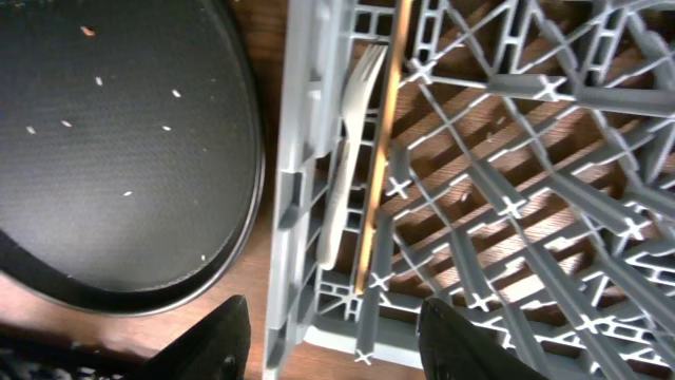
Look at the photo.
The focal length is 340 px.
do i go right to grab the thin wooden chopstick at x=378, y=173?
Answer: Yes.
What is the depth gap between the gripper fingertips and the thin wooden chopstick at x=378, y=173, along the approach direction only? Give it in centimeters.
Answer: 14.8 cm.
